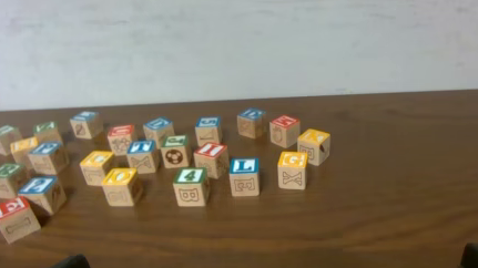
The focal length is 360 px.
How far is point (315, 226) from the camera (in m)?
0.350
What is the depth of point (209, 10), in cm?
55.5
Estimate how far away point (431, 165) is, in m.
0.426
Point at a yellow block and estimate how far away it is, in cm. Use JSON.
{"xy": [292, 160], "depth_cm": 39.5}
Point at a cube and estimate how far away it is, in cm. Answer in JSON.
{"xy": [11, 214], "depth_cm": 34.3}
